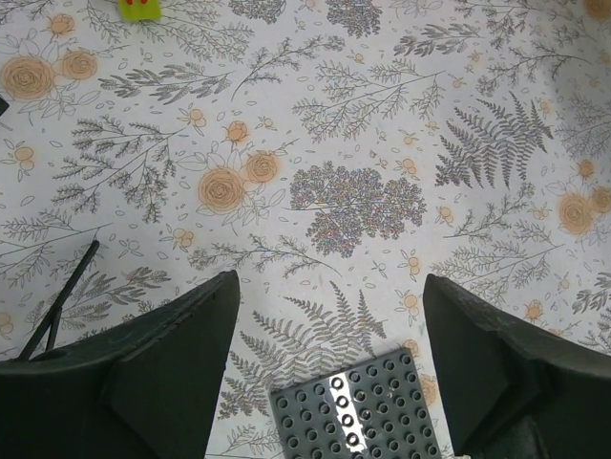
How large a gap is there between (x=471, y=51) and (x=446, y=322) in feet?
1.340

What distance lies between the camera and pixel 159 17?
1.257ft

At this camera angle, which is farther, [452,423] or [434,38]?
[434,38]

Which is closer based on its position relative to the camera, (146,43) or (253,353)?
(253,353)

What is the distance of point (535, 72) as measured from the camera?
17.35 inches

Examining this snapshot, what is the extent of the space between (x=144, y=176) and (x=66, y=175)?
0.197 feet

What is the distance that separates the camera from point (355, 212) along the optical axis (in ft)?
1.251

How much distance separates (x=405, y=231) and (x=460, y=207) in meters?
0.066

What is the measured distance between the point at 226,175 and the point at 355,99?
14.6 centimetres

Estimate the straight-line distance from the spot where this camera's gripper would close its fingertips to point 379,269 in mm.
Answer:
236

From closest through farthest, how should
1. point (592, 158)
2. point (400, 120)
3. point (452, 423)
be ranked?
point (452, 423)
point (400, 120)
point (592, 158)

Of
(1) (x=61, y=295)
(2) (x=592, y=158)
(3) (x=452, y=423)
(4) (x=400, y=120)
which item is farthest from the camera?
(2) (x=592, y=158)

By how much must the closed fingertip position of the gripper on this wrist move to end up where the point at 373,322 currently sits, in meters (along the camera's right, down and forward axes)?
(0.053, 0.064, 0.218)

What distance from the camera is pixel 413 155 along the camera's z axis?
40.0 centimetres

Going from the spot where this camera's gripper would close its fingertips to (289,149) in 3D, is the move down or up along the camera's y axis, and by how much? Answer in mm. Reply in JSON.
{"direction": "up", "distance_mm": 94}

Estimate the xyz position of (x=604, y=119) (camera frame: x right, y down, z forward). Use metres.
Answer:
(0.345, -0.127, 0.445)

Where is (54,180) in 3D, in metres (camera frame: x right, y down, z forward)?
(-0.203, -0.040, 0.347)

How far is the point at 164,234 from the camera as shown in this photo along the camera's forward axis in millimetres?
353

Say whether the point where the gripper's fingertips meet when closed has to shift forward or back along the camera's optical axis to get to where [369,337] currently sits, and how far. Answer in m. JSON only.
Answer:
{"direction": "forward", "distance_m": 0.215}

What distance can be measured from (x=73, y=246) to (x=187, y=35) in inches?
8.30

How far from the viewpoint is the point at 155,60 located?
0.377 m

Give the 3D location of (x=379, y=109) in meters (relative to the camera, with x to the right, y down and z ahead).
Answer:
(0.074, -0.118, 0.403)

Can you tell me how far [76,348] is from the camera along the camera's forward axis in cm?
8.4

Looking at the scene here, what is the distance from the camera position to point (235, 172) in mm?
371

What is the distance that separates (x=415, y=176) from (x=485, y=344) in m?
0.328

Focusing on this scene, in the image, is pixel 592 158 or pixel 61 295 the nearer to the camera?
pixel 61 295

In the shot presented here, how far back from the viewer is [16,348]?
12.72 inches
